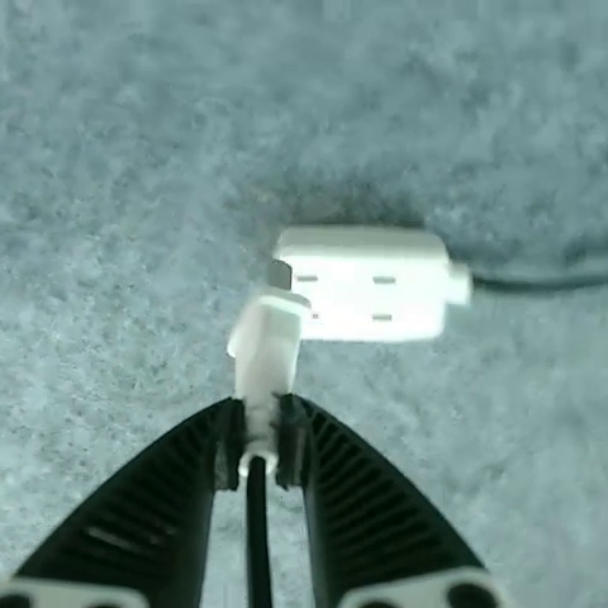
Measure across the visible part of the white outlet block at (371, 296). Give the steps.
Real size ≈ 3.4 cm
Opposite edges: (370, 340), (374, 226)
Size in pixels = √((374 - 370)² + (340 - 226)²) = 114 px
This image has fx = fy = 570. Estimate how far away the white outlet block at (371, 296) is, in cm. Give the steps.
Distance from the camera = focal length · real size / size in pixels = 570 · 3.4 / 114 = 17.0 cm
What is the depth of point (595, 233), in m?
0.172
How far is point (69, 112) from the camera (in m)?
0.164
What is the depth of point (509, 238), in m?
0.174
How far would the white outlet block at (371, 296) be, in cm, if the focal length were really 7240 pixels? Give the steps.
Distance from the camera = focal length · real size / size in pixels = 7240 · 3.4 / 114 = 215.9 cm
